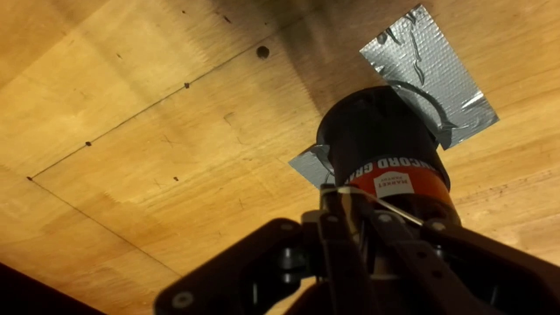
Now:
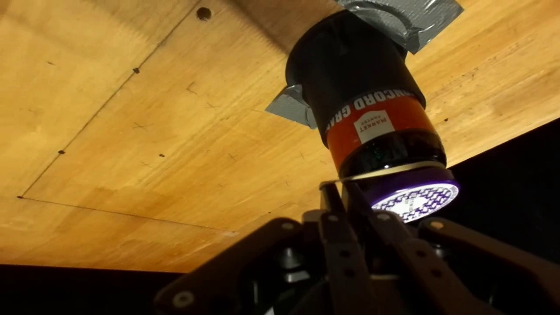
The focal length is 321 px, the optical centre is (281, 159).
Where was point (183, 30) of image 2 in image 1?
[240, 61]
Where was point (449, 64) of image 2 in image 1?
[478, 172]
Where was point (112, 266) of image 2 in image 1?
[75, 294]
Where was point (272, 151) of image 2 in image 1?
[282, 211]
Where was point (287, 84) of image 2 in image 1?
[316, 141]
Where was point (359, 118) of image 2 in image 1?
[380, 175]
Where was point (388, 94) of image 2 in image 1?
[413, 162]
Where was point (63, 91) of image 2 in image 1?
[117, 85]
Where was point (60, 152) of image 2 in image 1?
[87, 143]
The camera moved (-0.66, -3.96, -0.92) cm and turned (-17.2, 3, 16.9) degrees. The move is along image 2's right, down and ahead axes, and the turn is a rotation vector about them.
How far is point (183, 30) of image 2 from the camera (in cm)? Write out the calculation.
Match in image 1: (240, 61)
Lens distortion: small
Corrected for the turn = (240, 61) rotated by (17.2, -3, -16.9) degrees = (169, -36)
Disparity in y = -36 − 30 = -66 px
Pixels from centre = -36 − 159 = -195 px
Depth = (focal length × move down − pixels from centre × move ahead) / disparity = (321 × (-3.96) − (-195) × (-0.92)) / (-66) = (-1271.16 − 179.4) / (-66) = -1450.56 / (-66) = 22.0 cm
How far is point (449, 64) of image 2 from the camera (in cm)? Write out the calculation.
Match in image 1: (478, 172)
Lens distortion: small
Corrected for the turn = (478, 172) rotated by (17.2, -3, -16.9) degrees = (447, 18)
Disparity in y = 18 − 64 = -46 px
Pixels from centre = 18 − 159 = -141 px
Depth = (focal length × move down − pixels from centre × move ahead) / disparity = (321 × (-3.96) − (-141) × (-0.92)) / (-46) = (-1271.16 − 129.72) / (-46) = -1400.88 / (-46) = 30.5 cm
